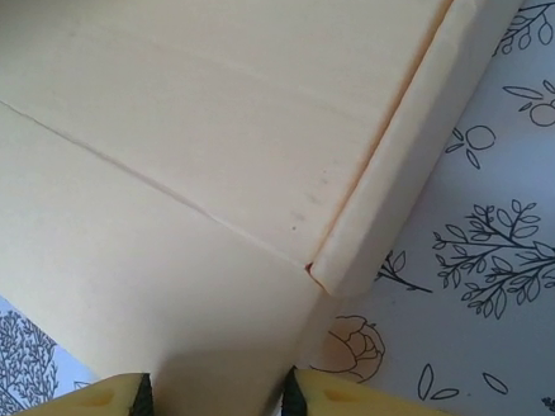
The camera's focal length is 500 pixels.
| the paper box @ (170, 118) forward offset from the gripper tips along the gripper's pointing direction | 3 cm |
| sideways alignment to the paper box | Left by 1 cm |
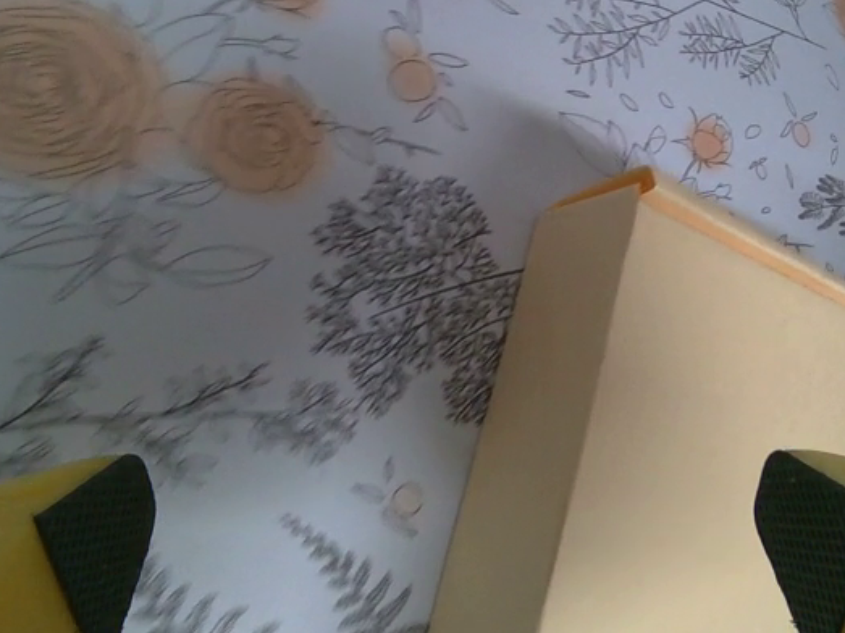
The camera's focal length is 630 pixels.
| the paper box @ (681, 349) forward offset from the gripper tips along the gripper's pointing direction | 4 cm |
| sideways alignment to the paper box | Right by 5 cm |
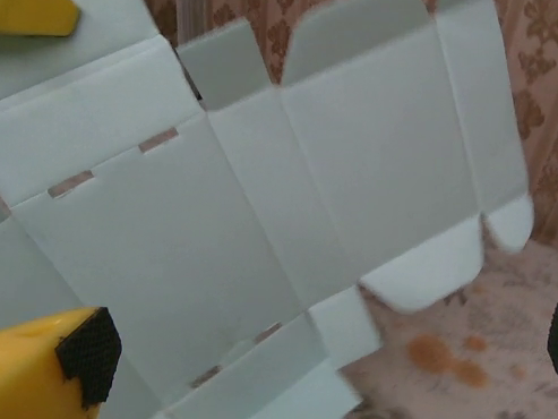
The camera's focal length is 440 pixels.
| the paper box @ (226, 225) forward offset from the gripper tips along the gripper's pointing direction | 13 cm |
| sideways alignment to the paper box | Left by 6 cm |
